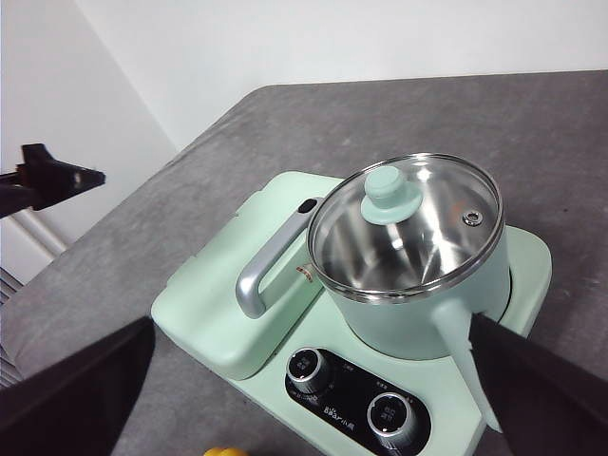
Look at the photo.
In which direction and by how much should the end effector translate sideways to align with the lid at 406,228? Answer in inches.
right by 2.8

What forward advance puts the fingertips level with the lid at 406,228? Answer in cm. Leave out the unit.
19.8

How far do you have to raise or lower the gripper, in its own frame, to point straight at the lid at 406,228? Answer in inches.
down by 1.8

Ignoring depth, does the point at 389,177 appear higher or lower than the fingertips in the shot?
higher

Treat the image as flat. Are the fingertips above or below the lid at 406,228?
below

